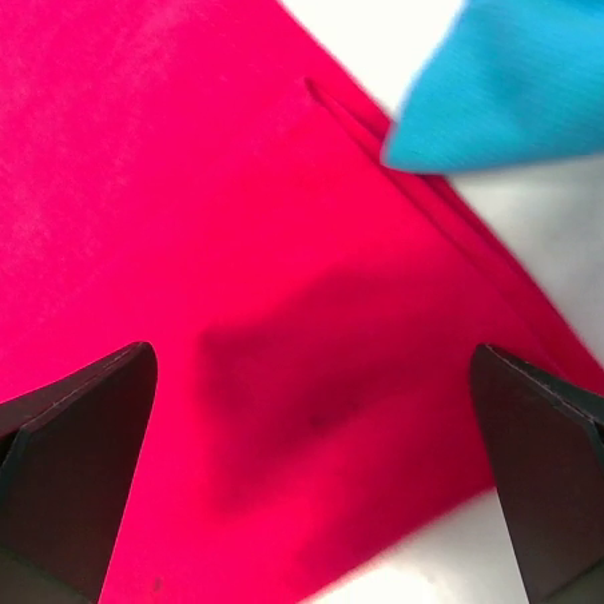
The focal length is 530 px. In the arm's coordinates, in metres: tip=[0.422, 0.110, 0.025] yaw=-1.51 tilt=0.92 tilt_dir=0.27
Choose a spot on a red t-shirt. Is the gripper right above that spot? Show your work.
Red t-shirt: pixel (154, 190)
Spot straight below the gripper: (315, 343)
Error right in the picture ≈ -0.057 m
Error up in the picture ≈ 0.051 m
Picture right, in the arm's axes = (cos(yaw), sin(yaw)) = (cos(-1.51), sin(-1.51)) = (0.061, -0.998)
Picture up, in the arm's axes = (-sin(yaw), cos(yaw)) = (0.998, 0.061)
Move = error right * picture right + error up * picture up = -0.057 * (0.061, -0.998) + 0.051 * (0.998, 0.061) = (0.047, 0.060) m
Goal = tip + move = (0.422, 0.110) + (0.047, 0.060) = (0.469, 0.170) m
Length of the move = sqrt(0.047^2 + 0.060^2) = 0.076 m
Lined up (within 0.02 m)? 0.076 >= 0.02, so no
